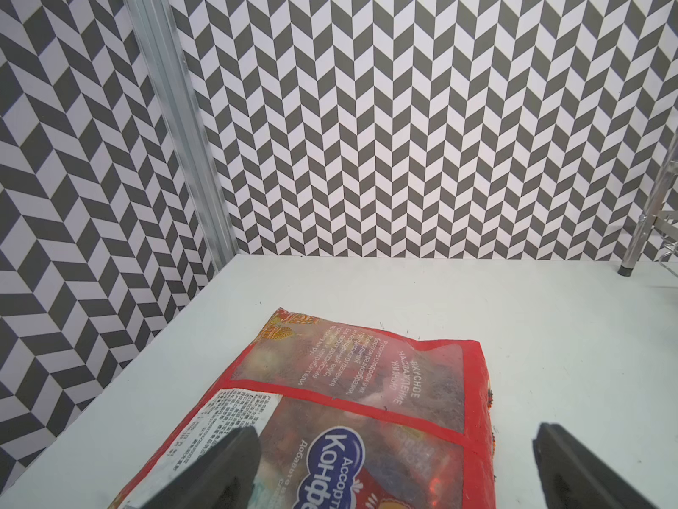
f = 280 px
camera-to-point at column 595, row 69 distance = 343 millimetres.
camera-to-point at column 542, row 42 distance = 344 millimetres.
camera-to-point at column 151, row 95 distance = 436 millimetres.
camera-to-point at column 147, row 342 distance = 412 millimetres.
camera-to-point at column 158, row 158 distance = 444 millimetres.
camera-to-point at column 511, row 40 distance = 349 millimetres.
